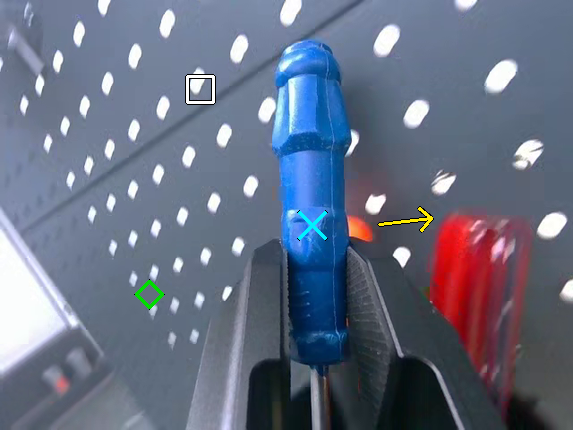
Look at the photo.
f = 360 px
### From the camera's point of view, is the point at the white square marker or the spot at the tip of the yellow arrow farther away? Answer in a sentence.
Between the spot at the tip of the yellow arrow and the point at the white square marker, the one lying at greater depth is the point at the white square marker.

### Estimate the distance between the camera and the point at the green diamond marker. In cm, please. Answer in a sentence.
The photo places the point at the green diamond marker at a depth of 21.9 cm.

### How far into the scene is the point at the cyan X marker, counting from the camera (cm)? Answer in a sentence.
The depth of the point at the cyan X marker is 8.9 cm.

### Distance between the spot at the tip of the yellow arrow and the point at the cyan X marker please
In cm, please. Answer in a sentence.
The Euclidean distance from the spot at the tip of the yellow arrow to the point at the cyan X marker measures 5.9 cm.

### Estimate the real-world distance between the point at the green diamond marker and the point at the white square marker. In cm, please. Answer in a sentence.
The 3D distance between the point at the green diamond marker and the point at the white square marker comes to 13.2 cm.

